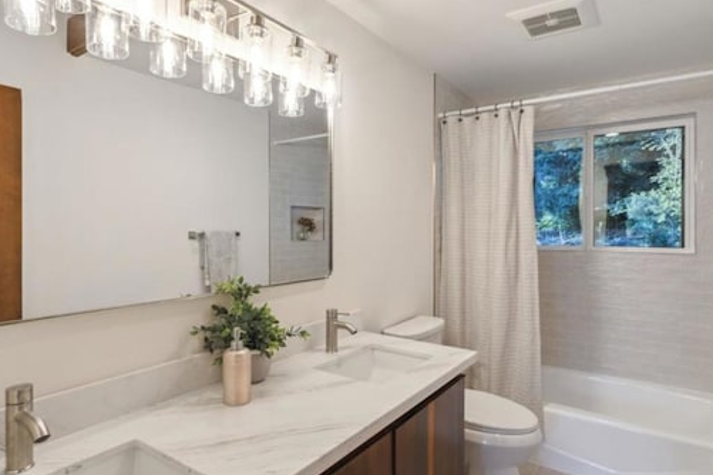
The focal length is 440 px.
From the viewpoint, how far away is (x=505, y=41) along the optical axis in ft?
7.75

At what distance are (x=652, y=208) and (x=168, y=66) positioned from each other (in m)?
3.00

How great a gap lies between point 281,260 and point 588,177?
2.48 meters

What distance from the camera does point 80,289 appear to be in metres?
1.10

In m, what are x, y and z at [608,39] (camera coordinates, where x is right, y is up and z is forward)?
(1.31, 1.03, 2.34)

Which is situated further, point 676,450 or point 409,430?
point 676,450

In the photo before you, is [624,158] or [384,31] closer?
[384,31]

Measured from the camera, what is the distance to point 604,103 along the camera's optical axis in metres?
2.99

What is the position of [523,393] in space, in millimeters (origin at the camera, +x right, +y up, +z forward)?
(950, -892, 2462)

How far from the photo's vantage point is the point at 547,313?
322 cm

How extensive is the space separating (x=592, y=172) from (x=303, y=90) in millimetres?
2325

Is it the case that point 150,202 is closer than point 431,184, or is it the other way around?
point 150,202

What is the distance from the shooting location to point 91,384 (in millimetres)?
1089

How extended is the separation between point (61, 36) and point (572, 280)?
3136mm

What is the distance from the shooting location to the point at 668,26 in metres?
2.20

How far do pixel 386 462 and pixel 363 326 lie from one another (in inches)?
37.1

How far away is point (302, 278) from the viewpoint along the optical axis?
69.3 inches

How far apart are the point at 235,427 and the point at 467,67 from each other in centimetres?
243

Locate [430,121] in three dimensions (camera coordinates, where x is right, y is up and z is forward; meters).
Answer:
(0.46, 0.71, 2.76)

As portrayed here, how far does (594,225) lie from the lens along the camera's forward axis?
3.09 meters

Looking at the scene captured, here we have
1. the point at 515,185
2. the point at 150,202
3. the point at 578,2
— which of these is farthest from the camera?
the point at 515,185

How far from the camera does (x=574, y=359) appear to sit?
310 centimetres

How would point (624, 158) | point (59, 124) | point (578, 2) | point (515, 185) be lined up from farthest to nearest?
point (624, 158) > point (515, 185) > point (578, 2) > point (59, 124)
